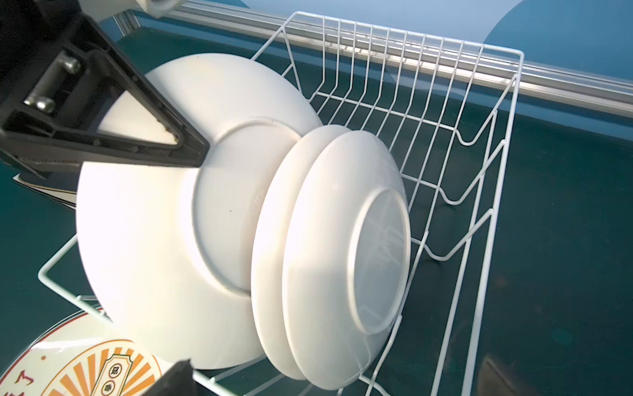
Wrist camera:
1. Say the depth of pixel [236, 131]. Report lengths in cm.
Roughly 19.5 cm
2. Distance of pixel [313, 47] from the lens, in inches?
Roughly 20.4 in
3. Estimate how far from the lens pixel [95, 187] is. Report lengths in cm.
Roughly 15.7 cm
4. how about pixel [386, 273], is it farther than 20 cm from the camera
Yes
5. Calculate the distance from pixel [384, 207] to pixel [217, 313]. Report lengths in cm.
Roughly 14.3 cm
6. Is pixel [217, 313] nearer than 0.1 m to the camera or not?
No
